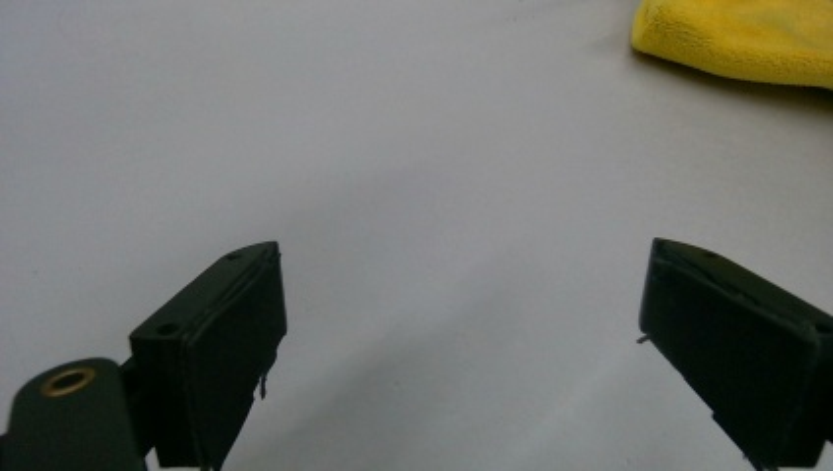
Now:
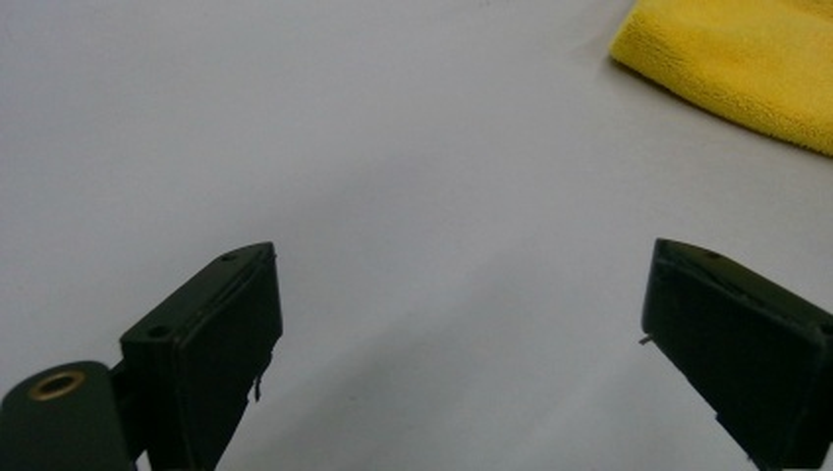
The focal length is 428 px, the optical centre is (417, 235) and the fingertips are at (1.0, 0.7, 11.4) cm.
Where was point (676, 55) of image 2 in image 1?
[705, 35]
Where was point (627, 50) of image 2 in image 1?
[656, 39]
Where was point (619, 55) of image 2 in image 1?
[647, 46]
